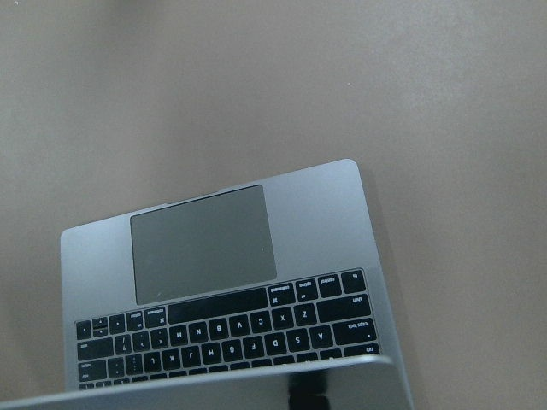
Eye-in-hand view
What's the camera-distance offset of the surface at <139, 61> beyond the surface at <187, 205> (mm)?
62 mm
How far is the surface at <187, 205> from the surface at <191, 130> (mm)?
79 mm
Work out how far the surface at <103, 199> is from the camera's viewpoint. (in mm)
408 mm
need distance the surface at <103, 199> to the surface at <256, 330>
(in mm)
211 mm
Guess how far the surface at <246, 243> is from the lens. (in mm)
345 mm
Is the surface at <256, 330> less than 170 mm out from the lens? True or false?
false
how far away is the surface at <191, 130> from the camera in this shot
(in mm)
395 mm
Depth reading at the surface at <32, 114> (mm)?
460 mm
